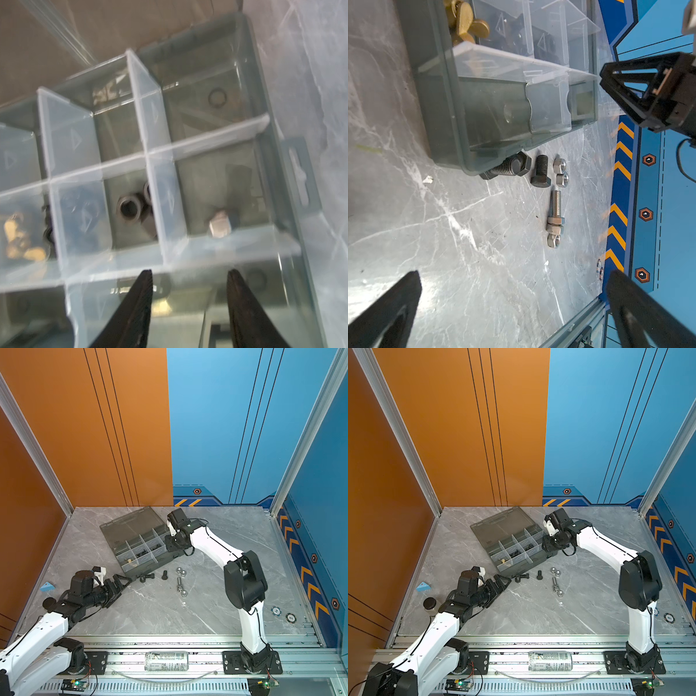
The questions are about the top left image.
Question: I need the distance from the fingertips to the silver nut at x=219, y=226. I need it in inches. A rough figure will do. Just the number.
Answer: 2

